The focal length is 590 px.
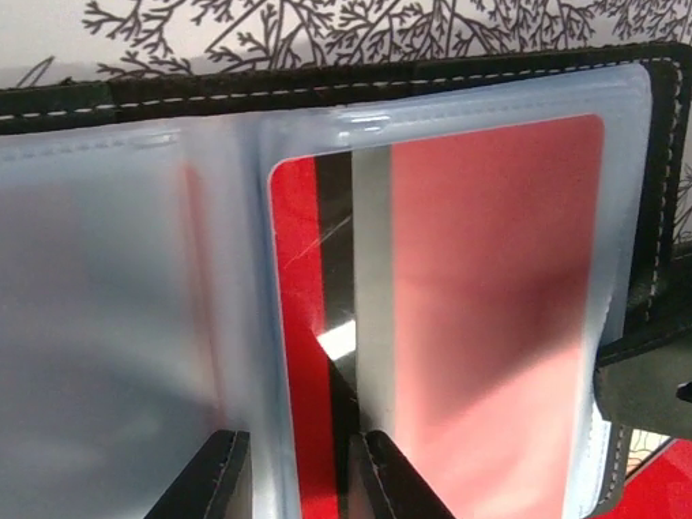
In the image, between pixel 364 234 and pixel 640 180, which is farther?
pixel 640 180

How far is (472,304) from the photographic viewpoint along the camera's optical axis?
0.10 meters

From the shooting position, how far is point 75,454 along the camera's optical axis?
8.1 centimetres

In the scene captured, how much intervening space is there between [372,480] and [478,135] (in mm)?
51

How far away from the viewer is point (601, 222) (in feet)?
0.35

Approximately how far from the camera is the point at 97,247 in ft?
0.24

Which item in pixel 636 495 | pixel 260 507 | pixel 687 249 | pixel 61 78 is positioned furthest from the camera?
pixel 636 495

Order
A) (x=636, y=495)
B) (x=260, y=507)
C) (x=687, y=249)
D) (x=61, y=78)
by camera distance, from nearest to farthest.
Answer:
(x=61, y=78), (x=260, y=507), (x=687, y=249), (x=636, y=495)

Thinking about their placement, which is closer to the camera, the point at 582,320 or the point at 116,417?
the point at 116,417

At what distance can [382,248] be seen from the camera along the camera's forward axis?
0.284 ft

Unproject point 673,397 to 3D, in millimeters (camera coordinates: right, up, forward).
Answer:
(60, -25, 114)

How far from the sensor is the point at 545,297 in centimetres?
10.5

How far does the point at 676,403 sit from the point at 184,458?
0.293 ft

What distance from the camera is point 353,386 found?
9.3cm

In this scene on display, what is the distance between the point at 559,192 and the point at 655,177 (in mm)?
29

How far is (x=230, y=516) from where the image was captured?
2.98 inches

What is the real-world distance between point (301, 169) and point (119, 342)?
0.04 m

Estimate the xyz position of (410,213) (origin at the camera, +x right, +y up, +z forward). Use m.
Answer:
(0.009, 0.007, 0.087)

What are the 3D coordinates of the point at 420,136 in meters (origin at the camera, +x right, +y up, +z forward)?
(0.010, 0.017, 0.084)

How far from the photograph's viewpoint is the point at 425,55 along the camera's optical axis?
0.09 m

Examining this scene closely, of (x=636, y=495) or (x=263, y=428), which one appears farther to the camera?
(x=636, y=495)

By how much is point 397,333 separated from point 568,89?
0.05m
